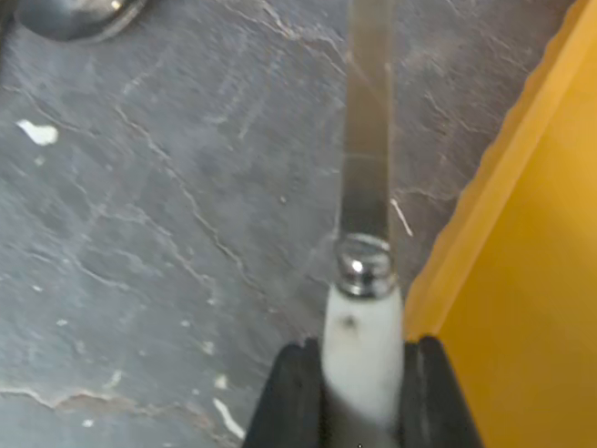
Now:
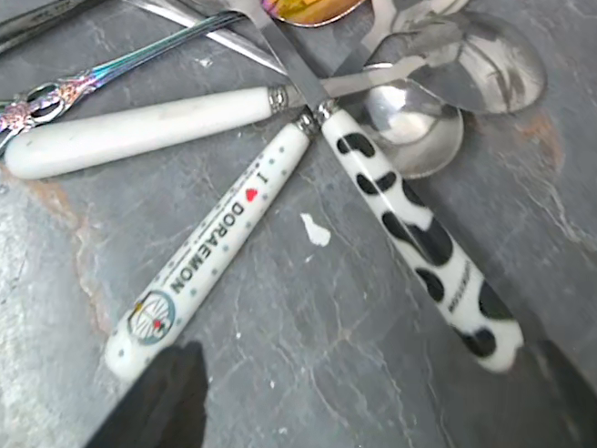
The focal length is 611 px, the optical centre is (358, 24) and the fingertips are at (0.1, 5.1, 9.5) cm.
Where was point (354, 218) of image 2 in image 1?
[76, 104]
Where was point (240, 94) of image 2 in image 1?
out of view
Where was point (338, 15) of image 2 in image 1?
out of view
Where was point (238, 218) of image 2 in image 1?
out of view
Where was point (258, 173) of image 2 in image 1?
out of view
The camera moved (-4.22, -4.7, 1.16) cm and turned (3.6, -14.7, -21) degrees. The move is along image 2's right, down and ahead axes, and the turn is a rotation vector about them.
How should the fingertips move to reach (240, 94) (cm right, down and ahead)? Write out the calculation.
Match in image 1: out of view, so can't triangulate
Estimated depth ≈ 20.0 cm
Right of the camera ≈ -3.8 cm
Down from the camera ≈ 2.1 cm
Offset = (right, down, depth) − fingertips = (-3.8, 2.1, 20.0) − (0.1, 5.1, 9.5) = (-3.9, -3.0, 10.5) cm
Between the fingers? no
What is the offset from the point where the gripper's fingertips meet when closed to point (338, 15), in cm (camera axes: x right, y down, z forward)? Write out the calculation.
Match in image 1: out of view, so can't triangulate
Estimated depth ≈ 21.0 cm
Right of the camera = (x − centre x) × depth ÷ focal length = (338 − 358) × 21.0 ÷ 611 = -0.7 cm
Down from the camera = (y − centre y) × depth ÷ focal length = (15 − 24) × 21.0 ÷ 611 = -0.3 cm
Offset = (right, down, depth) − fingertips = (-0.7, -0.3, 21.0) − (0.1, 5.1, 9.5) = (-0.8, -5.4, 11.5) cm
Between the fingers? no
